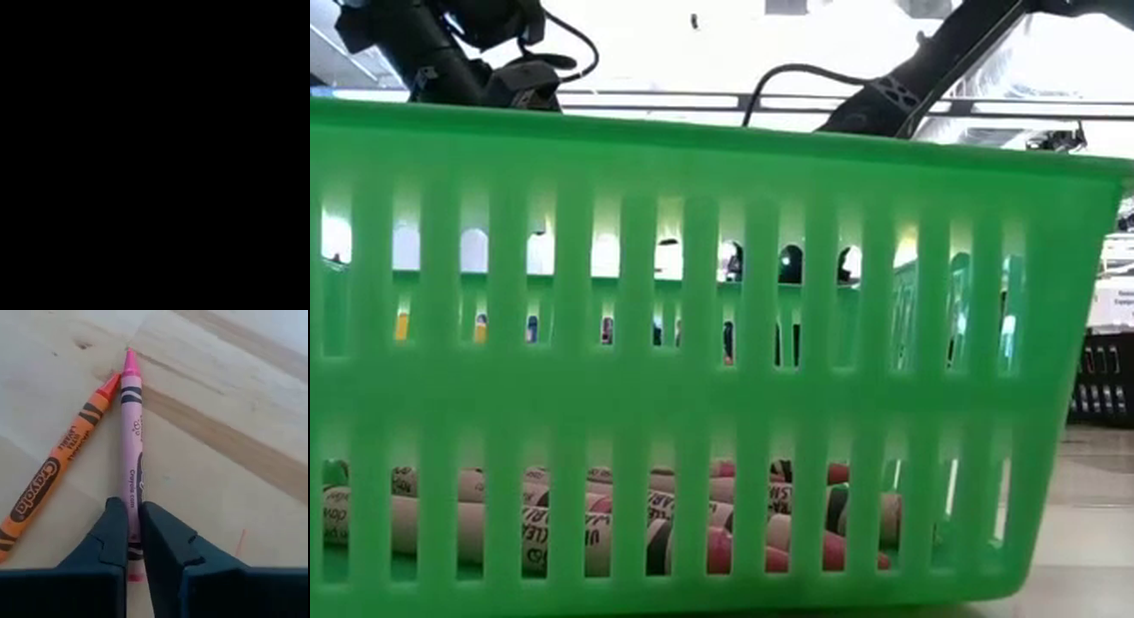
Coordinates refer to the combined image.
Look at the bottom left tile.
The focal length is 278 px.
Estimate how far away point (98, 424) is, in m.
0.114
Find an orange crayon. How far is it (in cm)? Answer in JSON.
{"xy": [49, 477], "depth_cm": 10.7}
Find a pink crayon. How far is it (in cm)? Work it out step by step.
Pixel: (131, 430)
Edges: (129, 348), (134, 582)
Apparent size = √((134 - 129)² + (582 - 348)²) = 234 px
Physical size ≈ 9.2 cm
Distance = focal length × physical size / apparent size = 278 × 9.2 / 234 = 10.9 cm
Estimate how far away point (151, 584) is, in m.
0.086
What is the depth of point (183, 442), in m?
0.111
